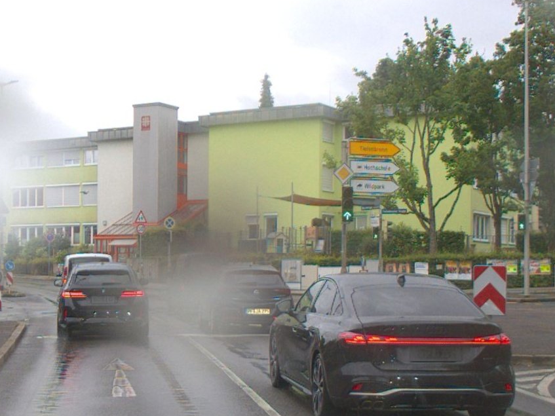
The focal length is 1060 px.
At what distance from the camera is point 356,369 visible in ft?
31.7

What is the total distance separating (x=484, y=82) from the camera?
181 ft

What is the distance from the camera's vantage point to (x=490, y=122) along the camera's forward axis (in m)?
59.8

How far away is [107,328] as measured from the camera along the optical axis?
2062cm

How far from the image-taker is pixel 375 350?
9.64 meters

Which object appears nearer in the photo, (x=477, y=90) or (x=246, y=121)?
(x=477, y=90)

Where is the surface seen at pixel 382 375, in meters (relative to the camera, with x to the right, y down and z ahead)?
(0.94, 1.44, 9.70)

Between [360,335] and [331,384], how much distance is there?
514mm

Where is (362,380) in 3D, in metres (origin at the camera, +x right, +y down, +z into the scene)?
(0.77, 1.50, 9.70)

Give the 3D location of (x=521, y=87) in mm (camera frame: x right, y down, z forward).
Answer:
(11919, -5607, 54296)

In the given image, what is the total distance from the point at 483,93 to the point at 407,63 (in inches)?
315

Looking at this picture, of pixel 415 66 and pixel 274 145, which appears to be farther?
pixel 274 145

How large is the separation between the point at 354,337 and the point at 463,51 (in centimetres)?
4909

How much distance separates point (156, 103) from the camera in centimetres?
7630

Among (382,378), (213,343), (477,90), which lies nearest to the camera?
(382,378)

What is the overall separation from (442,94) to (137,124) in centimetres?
2937

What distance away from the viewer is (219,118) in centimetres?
7500

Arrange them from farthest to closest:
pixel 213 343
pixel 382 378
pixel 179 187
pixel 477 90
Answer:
pixel 179 187
pixel 477 90
pixel 213 343
pixel 382 378

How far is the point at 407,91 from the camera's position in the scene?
174 feet

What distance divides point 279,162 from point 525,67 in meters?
21.2

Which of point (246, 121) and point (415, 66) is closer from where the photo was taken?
point (415, 66)

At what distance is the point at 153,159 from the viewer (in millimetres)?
76214

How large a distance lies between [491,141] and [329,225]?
11214 millimetres
